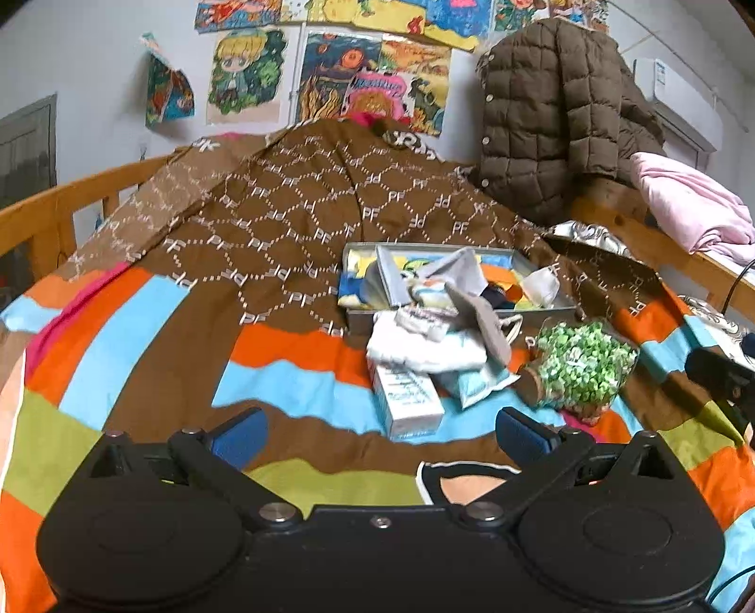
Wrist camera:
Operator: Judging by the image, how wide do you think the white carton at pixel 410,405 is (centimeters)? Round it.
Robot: around 6 cm
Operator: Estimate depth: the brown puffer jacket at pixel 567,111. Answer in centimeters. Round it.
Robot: around 73 cm
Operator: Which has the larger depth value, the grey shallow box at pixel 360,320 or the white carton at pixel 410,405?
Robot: the grey shallow box
